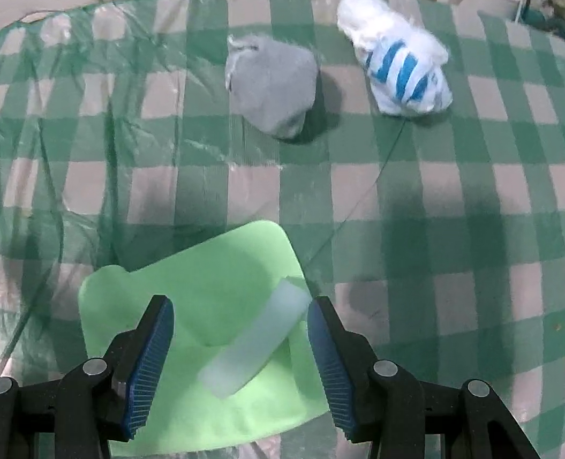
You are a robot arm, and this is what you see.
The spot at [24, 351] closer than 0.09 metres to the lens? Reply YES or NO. NO.
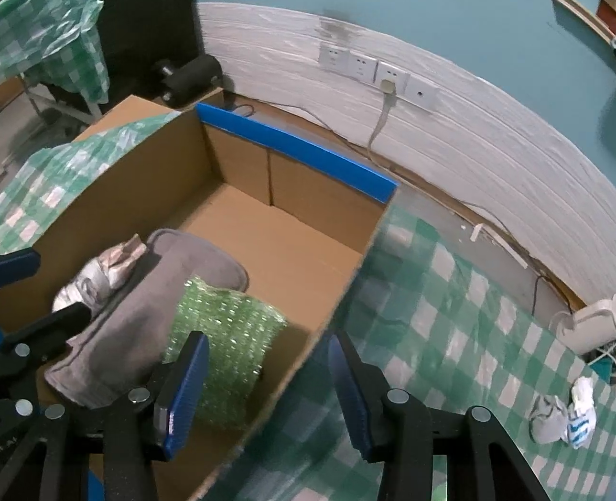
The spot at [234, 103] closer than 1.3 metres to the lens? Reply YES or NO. YES.
